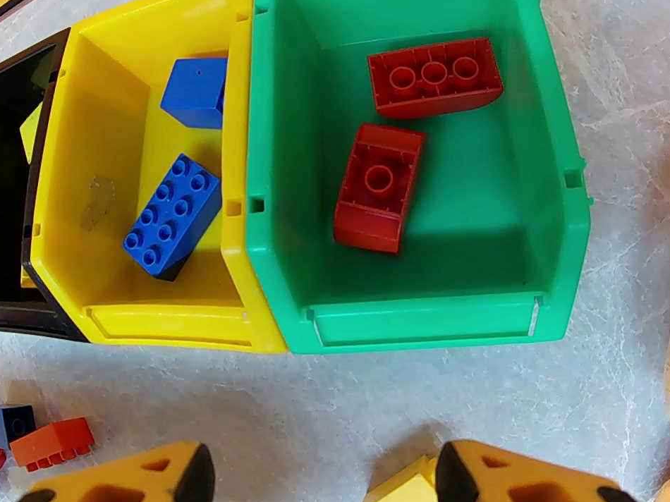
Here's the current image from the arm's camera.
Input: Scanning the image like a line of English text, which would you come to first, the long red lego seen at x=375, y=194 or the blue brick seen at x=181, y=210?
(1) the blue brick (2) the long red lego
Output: 1
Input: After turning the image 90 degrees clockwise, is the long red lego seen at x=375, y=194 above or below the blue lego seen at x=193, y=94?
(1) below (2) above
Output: 1
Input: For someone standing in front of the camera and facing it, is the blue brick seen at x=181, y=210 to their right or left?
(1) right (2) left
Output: 1
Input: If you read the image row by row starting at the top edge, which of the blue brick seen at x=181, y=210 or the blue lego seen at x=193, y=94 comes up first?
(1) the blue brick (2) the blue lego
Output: 2
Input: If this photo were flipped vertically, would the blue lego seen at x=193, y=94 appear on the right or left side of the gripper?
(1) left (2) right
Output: 1
